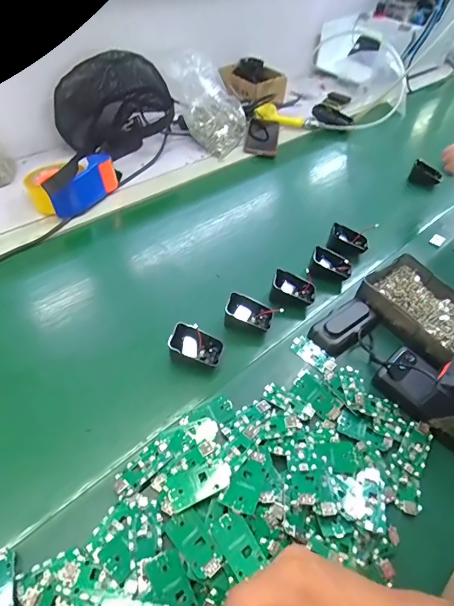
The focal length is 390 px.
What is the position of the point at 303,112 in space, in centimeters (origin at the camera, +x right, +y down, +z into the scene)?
(21.9, -54.5, 110.4)

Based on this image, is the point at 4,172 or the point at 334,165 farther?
the point at 334,165

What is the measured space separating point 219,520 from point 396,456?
0.22 m

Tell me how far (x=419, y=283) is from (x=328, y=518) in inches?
15.49

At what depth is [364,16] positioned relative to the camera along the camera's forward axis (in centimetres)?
132.6

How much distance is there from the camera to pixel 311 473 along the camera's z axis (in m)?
0.41

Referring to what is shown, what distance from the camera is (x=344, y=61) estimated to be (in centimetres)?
123.7

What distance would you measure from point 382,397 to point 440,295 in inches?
8.21

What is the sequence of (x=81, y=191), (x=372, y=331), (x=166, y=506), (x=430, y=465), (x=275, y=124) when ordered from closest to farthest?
(x=166, y=506) < (x=430, y=465) < (x=372, y=331) < (x=81, y=191) < (x=275, y=124)

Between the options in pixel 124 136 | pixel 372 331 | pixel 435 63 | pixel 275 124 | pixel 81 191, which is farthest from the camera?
pixel 435 63

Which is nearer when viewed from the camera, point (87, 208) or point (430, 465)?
point (430, 465)

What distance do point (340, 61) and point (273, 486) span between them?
4.384ft

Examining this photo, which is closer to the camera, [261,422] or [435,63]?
[261,422]

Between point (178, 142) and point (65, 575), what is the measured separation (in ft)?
2.79

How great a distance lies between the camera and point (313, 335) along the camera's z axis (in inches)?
21.10

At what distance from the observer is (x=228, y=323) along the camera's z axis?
21.39 inches

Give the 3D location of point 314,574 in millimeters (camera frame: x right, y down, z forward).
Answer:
(54, 167, 238)

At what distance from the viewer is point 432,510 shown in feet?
1.36

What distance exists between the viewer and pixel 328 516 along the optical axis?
1.253 feet

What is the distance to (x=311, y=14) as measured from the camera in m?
1.18

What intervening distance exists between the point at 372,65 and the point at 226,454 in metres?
1.27

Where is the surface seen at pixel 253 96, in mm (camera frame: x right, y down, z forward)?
(69, -545, 1018)

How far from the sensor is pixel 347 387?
49.5cm
